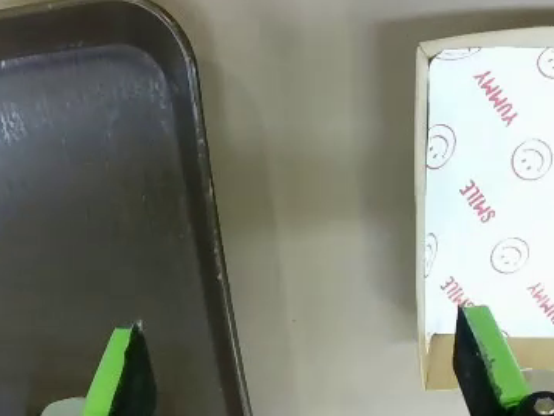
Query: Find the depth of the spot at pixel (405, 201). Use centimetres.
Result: Approx. 22.5 cm
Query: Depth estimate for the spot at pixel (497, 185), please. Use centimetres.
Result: Approx. 21.9 cm
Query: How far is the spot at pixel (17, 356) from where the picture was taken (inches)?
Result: Approx. 10.9 in
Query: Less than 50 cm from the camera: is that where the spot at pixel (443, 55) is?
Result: Yes
